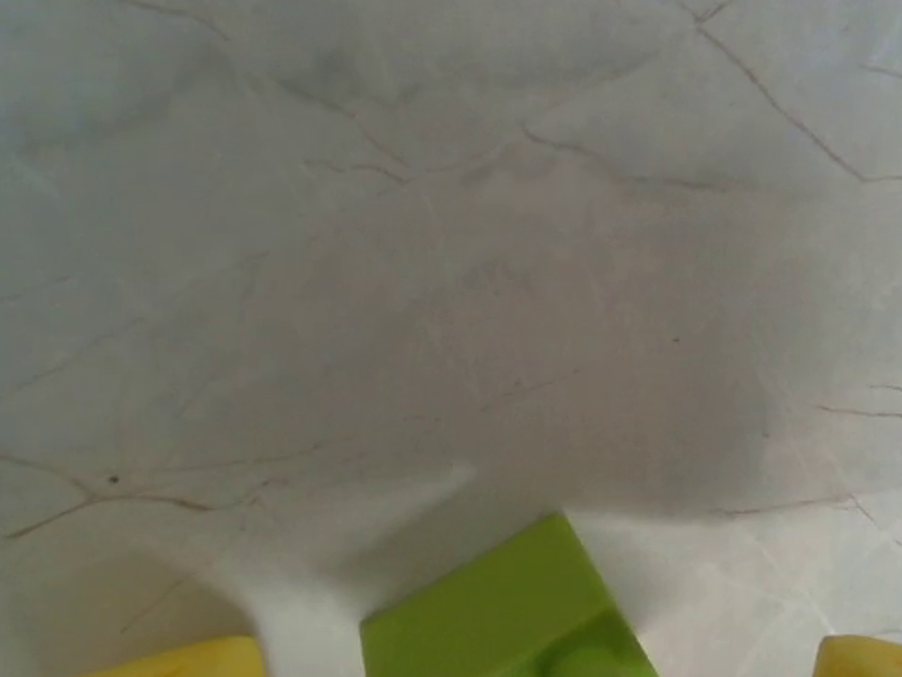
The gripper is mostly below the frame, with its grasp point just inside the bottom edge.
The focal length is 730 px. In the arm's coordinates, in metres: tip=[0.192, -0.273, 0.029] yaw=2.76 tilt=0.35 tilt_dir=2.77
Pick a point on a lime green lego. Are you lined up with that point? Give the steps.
Lime green lego: at (507, 668)
Going straight down, the gripper lands at: (539, 674)
Gap right in the image ≈ -0.006 m
Gap up in the image ≈ 0.009 m
Image right, in the arm's axes = (cos(yaw), sin(yaw)) = (cos(2.76), sin(2.76)) = (-0.928, 0.372)
Image up, in the arm's axes = (-sin(yaw), cos(yaw)) = (-0.372, -0.928)
Move = gap right × image right + gap up × image up = -0.006 × (-0.928, 0.372) + 0.009 × (-0.372, -0.928) = (0.002, -0.011) m
Target = tip + move = (0.192, -0.273) + (0.002, -0.011) = (0.194, -0.284) m
Distance to move = √(0.002² + (-0.011)²) = 0.011 m
Lined up (within 0.02 m)? 0.011 < 0.02, so yes
